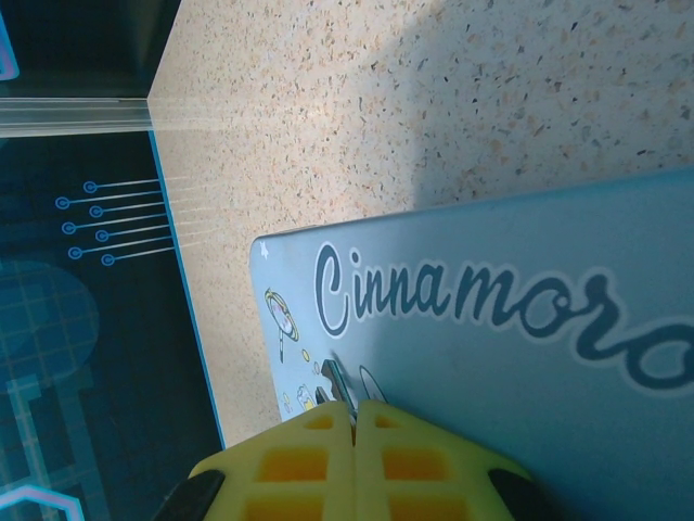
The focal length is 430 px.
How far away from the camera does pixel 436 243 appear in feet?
0.239

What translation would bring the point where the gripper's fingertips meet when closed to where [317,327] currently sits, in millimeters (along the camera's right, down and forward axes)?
(-10, -18, 23)

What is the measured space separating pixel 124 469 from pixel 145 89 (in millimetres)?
563

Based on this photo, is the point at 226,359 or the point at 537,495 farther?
the point at 226,359

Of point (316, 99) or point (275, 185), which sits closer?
point (316, 99)

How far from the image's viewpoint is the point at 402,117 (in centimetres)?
17.7

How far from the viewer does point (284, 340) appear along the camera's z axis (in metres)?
0.138

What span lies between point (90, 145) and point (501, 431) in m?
0.722

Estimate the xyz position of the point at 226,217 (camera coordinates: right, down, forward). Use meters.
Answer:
(-0.116, -0.045, 0.403)

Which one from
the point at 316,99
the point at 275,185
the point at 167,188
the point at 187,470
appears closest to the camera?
the point at 316,99

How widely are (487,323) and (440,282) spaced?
0.036 ft

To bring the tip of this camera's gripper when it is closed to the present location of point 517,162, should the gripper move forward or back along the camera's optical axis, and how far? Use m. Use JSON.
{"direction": "forward", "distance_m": 0.045}

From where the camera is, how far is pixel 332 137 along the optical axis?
0.736ft

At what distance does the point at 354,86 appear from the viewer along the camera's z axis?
0.658ft

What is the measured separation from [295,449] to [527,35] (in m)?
0.131

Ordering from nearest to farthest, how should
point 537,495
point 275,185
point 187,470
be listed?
point 537,495
point 275,185
point 187,470

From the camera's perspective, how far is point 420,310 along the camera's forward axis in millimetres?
79

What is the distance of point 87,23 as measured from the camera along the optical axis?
1.408 feet

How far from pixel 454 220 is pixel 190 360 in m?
0.701

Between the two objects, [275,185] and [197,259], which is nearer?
[275,185]

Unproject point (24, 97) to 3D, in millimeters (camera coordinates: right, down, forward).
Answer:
(-432, -224, 560)

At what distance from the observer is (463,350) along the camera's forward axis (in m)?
0.071

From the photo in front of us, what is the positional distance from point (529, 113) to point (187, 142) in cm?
41.9

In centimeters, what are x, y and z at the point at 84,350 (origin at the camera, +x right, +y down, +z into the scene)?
(-38.7, 12.4, 61.5)

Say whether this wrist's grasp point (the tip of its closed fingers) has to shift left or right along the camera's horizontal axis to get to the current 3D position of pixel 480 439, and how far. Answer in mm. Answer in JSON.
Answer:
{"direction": "right", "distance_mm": 21}

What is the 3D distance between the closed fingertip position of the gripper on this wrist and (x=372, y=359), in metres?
0.014

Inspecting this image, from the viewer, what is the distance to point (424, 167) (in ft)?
0.568
